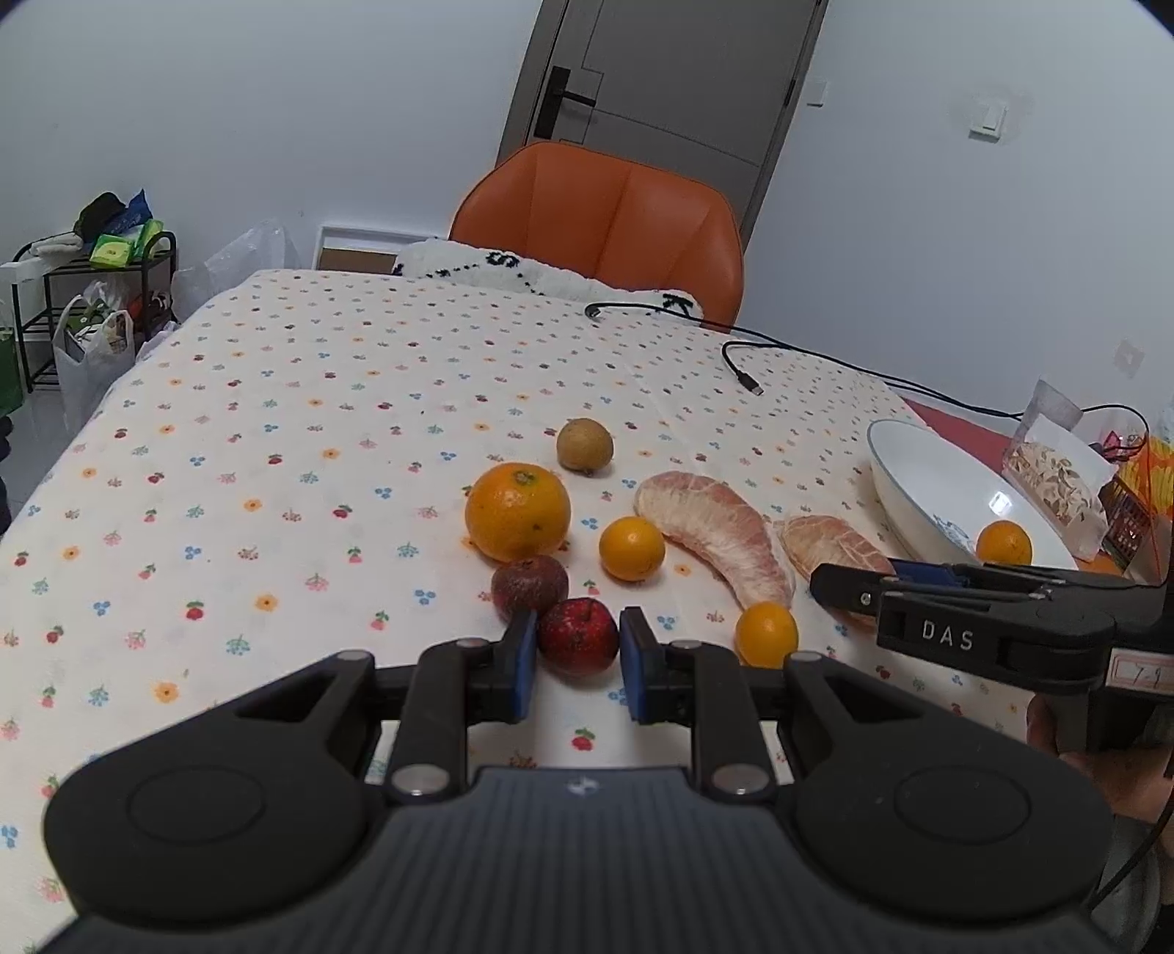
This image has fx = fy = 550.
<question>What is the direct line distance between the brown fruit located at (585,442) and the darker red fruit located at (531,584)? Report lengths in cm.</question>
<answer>Approximately 10.8 cm.</answer>
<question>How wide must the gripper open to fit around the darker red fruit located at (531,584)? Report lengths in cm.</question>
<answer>2.5 cm, roughly.</answer>
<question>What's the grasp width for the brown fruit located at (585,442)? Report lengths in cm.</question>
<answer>Probably around 2.8 cm.</answer>
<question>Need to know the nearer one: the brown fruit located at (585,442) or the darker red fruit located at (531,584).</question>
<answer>The closer one is the darker red fruit.</answer>
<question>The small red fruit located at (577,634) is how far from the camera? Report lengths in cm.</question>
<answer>Looks like 15.1 cm.</answer>
